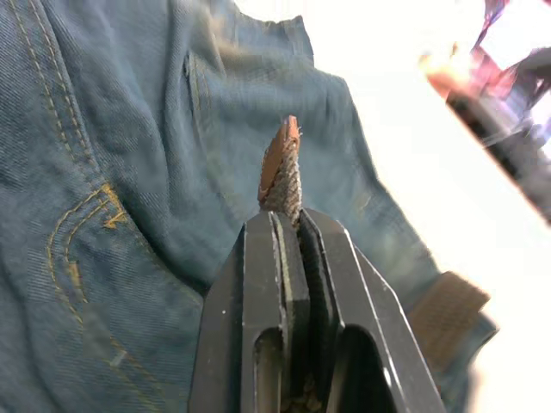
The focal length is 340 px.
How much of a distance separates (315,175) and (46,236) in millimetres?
188

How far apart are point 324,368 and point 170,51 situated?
0.18 meters

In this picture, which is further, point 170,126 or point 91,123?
point 170,126

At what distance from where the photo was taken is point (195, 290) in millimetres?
153

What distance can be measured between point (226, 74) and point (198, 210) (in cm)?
10.1

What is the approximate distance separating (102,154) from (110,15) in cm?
7.3

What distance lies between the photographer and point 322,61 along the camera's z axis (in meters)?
0.38

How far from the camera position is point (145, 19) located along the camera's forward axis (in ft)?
0.58

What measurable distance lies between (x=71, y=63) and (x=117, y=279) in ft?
0.30

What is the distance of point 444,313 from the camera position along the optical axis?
0.22 metres

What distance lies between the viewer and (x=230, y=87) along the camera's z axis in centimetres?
21.3

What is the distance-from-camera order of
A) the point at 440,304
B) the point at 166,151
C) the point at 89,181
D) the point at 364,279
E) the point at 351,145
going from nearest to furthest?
the point at 364,279 < the point at 89,181 < the point at 166,151 < the point at 440,304 < the point at 351,145

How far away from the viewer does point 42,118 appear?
130mm

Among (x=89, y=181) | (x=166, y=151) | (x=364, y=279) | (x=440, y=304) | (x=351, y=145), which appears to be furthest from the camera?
(x=351, y=145)

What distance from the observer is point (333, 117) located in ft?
0.94

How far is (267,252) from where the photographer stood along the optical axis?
0.223 feet

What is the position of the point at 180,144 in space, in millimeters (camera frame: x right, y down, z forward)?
(-48, -31, 174)

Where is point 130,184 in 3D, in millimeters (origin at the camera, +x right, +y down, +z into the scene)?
(-63, -9, 147)

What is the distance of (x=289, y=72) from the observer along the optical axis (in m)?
0.26

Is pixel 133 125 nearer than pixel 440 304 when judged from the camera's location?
Yes

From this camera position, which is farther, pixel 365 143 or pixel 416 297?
pixel 365 143

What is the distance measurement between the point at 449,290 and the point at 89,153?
0.24 meters

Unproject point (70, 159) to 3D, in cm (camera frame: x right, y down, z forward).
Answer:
(-8.1, -1.8, 13.3)
